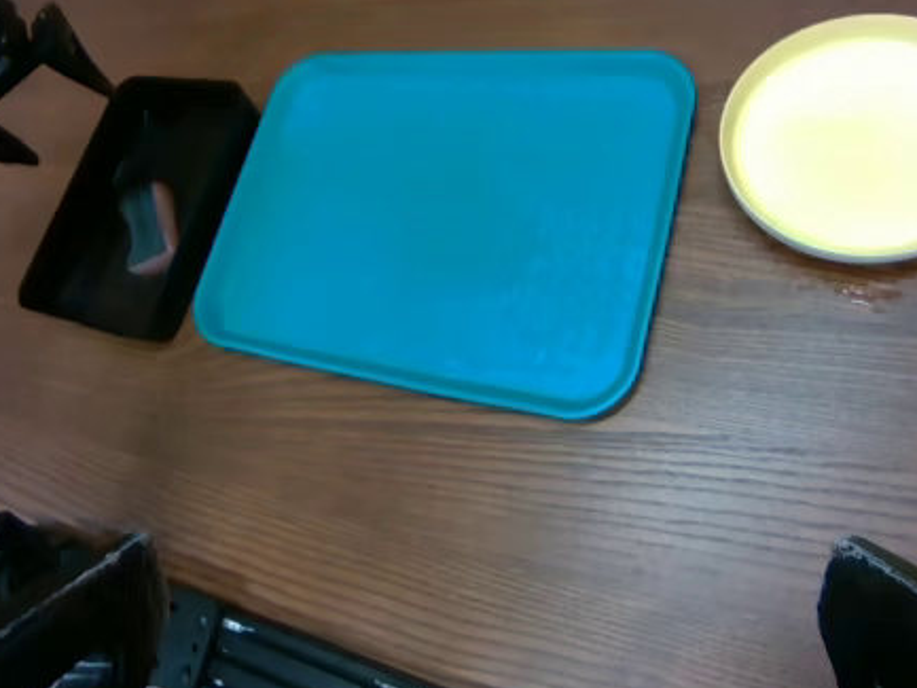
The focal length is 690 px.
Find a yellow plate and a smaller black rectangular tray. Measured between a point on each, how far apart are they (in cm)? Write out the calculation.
Yellow plate: at (873, 117), depth ≈ 47.1 cm
Smaller black rectangular tray: at (79, 286), depth ≈ 70.6 cm
Gap in the image plane ≈ 69.7 cm
Depth gap = 70.6 - 47.1 = 23.5 cm
Straight-line distance = √(gap in the image plane² + depth gap²) = √(69.7² + 23.5²) = 73.6 cm
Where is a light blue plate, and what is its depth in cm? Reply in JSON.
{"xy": [437, 261], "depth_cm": 56.8}
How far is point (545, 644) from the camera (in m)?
0.444
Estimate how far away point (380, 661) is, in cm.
47.8
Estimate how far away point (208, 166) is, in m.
0.683
